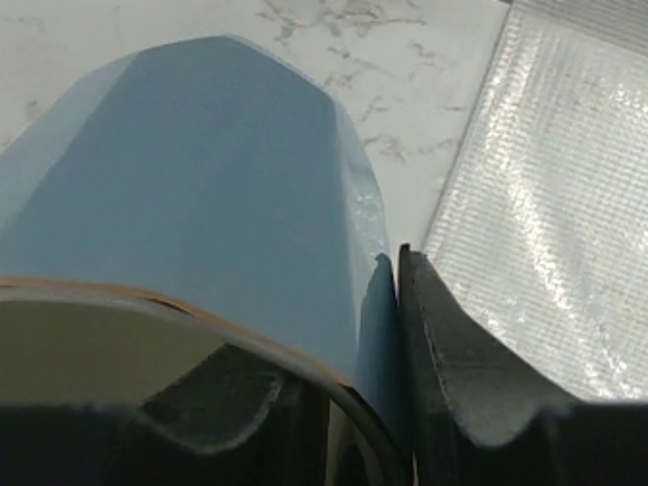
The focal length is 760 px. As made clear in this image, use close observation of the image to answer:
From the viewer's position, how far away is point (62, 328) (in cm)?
14.4

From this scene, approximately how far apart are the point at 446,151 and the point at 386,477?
0.200 meters

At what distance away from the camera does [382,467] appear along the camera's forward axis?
0.107m

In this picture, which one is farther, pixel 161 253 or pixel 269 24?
pixel 269 24

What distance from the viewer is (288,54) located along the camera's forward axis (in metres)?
0.297

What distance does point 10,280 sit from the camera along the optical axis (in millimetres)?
93

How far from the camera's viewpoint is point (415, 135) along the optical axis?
294 mm

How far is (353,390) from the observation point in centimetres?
9.9

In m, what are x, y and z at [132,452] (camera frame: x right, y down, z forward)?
(-0.009, 0.010, 0.038)

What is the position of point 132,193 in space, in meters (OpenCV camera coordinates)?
(-0.029, -0.008, 0.115)

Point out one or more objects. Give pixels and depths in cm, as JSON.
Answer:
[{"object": "light blue cup", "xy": [186, 180], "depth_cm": 12.1}]

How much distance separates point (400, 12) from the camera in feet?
0.927

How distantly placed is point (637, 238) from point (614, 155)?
0.111ft

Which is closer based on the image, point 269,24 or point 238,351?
point 238,351

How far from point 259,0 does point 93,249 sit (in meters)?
0.216

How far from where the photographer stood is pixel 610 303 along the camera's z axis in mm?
293

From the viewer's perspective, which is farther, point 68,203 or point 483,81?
point 483,81
